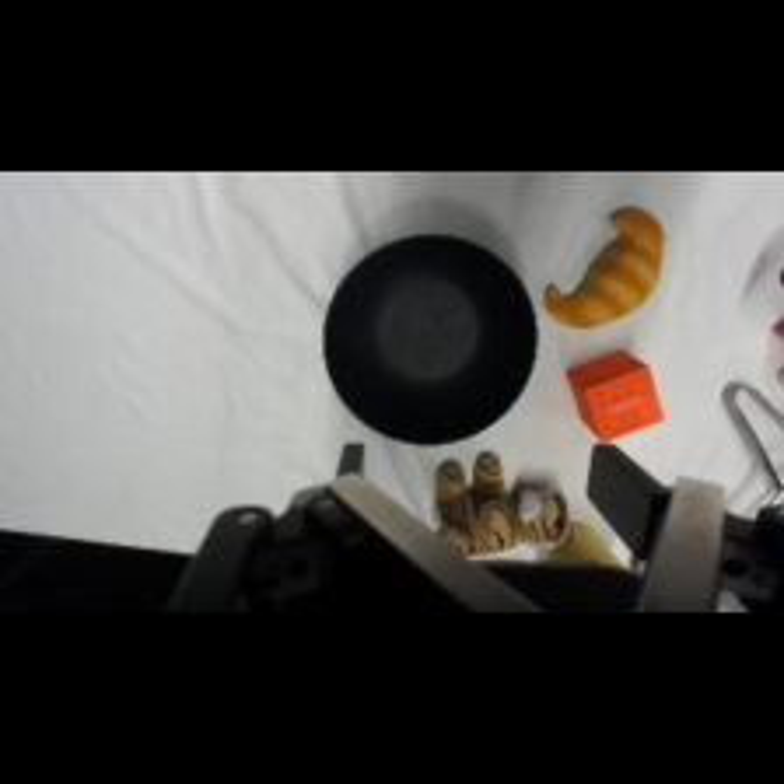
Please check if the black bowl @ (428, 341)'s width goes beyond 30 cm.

No

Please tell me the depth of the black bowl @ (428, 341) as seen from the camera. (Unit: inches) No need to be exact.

It's about 16 in away.

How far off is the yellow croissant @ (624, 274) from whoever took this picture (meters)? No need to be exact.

Close to 0.35 m.

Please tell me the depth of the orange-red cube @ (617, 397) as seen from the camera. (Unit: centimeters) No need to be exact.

The orange-red cube @ (617, 397) sits about 37 cm away.

